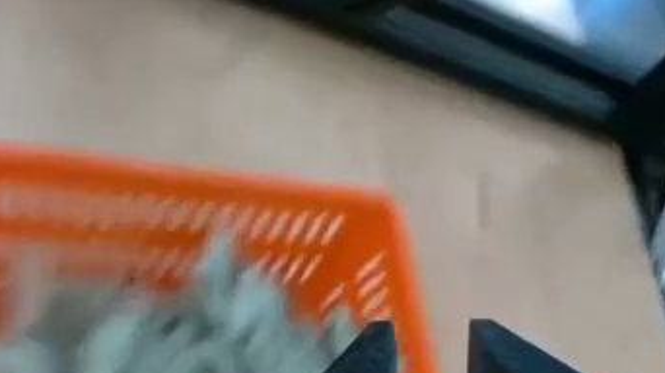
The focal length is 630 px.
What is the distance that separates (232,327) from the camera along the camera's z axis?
212mm

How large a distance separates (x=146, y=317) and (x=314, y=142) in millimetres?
135

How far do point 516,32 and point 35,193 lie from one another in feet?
1.089

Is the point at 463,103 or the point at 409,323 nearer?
the point at 409,323

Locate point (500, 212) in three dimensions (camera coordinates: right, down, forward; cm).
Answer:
(9.2, 1.4, 33.8)

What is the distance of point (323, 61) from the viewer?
0.355m

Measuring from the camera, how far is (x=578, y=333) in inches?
12.05

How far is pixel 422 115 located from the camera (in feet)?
1.183

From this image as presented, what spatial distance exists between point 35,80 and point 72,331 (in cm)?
12.5

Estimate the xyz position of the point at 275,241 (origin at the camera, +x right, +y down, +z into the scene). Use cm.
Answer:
(-2.1, 2.1, 23.2)

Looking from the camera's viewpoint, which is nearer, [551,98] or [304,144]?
[304,144]

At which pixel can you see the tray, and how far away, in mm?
(131, 195), 202 mm

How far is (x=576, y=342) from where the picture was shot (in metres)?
0.302

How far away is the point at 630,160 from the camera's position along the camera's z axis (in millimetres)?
418

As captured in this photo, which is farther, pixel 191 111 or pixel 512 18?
pixel 512 18

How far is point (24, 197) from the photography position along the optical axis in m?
0.194

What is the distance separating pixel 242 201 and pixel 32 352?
0.257 ft

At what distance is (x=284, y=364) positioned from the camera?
20.7 cm
